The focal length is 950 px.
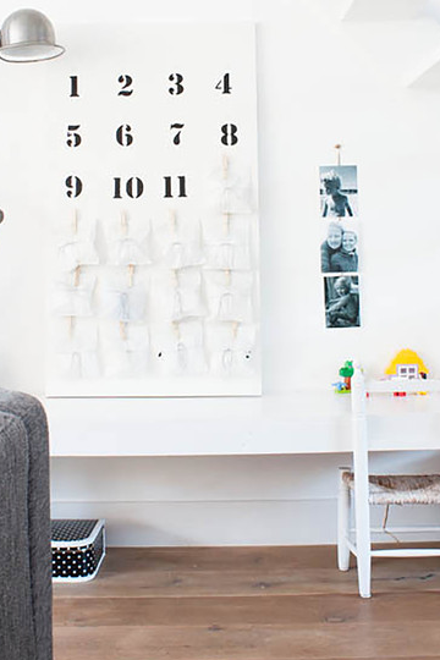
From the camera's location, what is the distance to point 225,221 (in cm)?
311

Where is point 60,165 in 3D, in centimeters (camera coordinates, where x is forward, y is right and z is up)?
(312, -54, 55)

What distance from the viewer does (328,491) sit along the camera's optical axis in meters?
3.26

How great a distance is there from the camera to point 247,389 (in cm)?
315

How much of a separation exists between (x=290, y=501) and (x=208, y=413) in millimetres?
585

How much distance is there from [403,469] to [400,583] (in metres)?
0.46

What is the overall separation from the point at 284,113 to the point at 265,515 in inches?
53.3

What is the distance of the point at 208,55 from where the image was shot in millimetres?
3090

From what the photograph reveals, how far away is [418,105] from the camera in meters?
3.02

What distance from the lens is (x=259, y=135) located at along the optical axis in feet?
10.3

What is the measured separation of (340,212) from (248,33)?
0.67 meters

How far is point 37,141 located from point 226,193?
2.19 feet

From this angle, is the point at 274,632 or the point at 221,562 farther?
the point at 221,562

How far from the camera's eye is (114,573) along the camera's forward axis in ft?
9.92

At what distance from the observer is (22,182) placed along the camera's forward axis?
3.15 m

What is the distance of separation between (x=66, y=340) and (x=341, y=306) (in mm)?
923

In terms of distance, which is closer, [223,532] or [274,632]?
[274,632]

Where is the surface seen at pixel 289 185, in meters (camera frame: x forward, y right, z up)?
(3.16, 0.23, 0.49)

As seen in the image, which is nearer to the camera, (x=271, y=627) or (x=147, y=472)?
(x=271, y=627)

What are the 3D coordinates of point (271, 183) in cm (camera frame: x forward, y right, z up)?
(316, 18, 49)

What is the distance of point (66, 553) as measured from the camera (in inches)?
116
